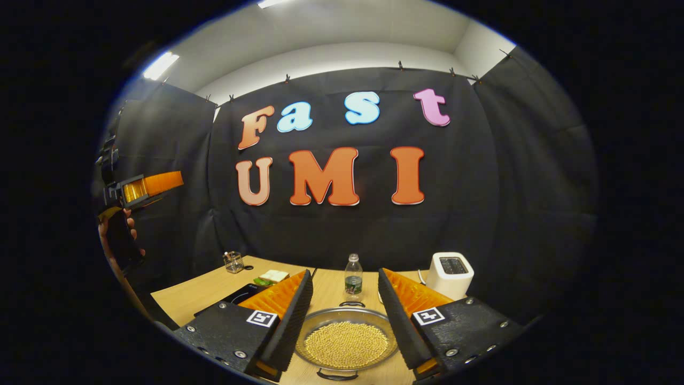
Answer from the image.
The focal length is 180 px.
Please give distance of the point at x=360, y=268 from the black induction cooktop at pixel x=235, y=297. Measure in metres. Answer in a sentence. The distance from the point at x=360, y=268 to the black induction cooktop at pixel x=235, y=297 is 0.424 metres.
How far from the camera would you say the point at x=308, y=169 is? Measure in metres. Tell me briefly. The scene depth at the point at x=308, y=169 is 0.824 metres.
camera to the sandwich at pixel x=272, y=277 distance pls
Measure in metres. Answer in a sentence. The sandwich at pixel x=272, y=277 lies at roughly 0.545 metres from the camera.
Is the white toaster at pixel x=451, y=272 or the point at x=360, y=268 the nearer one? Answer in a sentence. Of the white toaster at pixel x=451, y=272 and the point at x=360, y=268, the lower depth value goes to the white toaster at pixel x=451, y=272.
